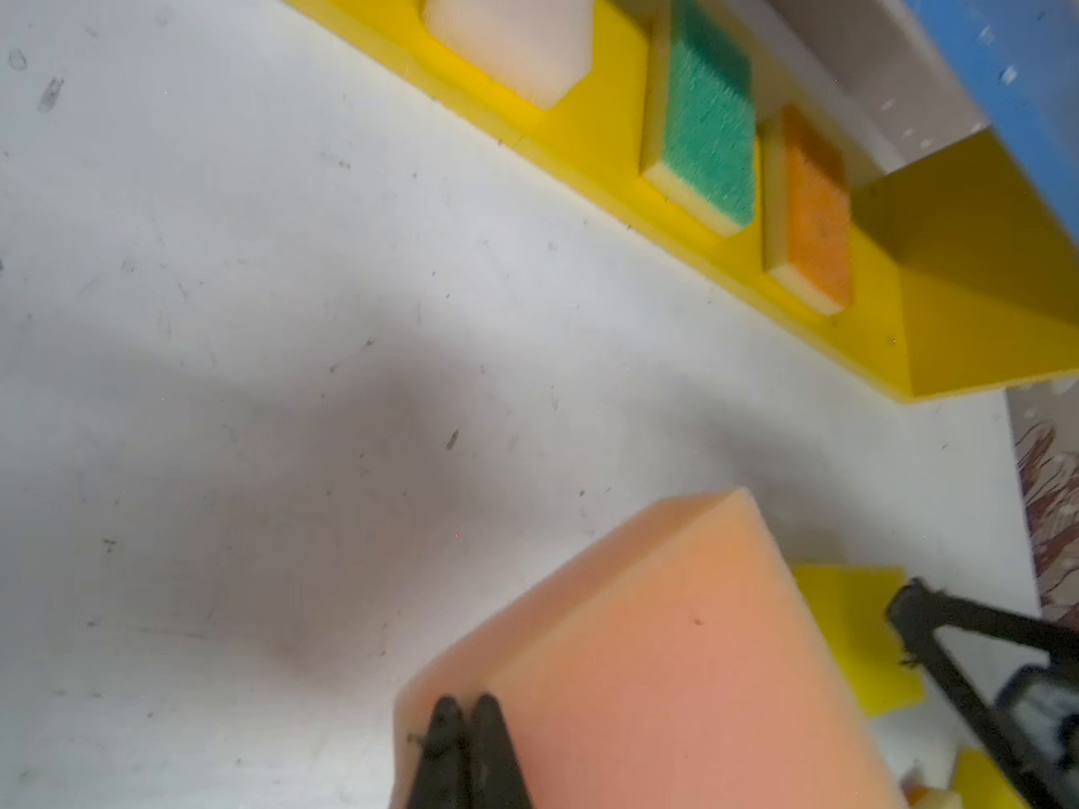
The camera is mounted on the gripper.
Q: Let me check the distance from the green-topped sponge at x=696, y=151 to the smooth rounded peach foam block at x=713, y=787. Use cm. Format: JSON
A: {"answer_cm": 27.2}
Q: Okay, and how long is the green-topped sponge at x=696, y=151 (cm)? Format: JSON
A: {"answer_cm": 12.0}
Q: What distance is the orange-topped sponge at x=805, y=171 from the camera at (cm)? Format: JSON
A: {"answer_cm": 34.7}
Q: Now determine: the smooth rounded peach foam block at x=713, y=787 or the green-topped sponge at x=696, y=151, which is farther from the camera? Format: JSON
A: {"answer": "green-topped sponge"}
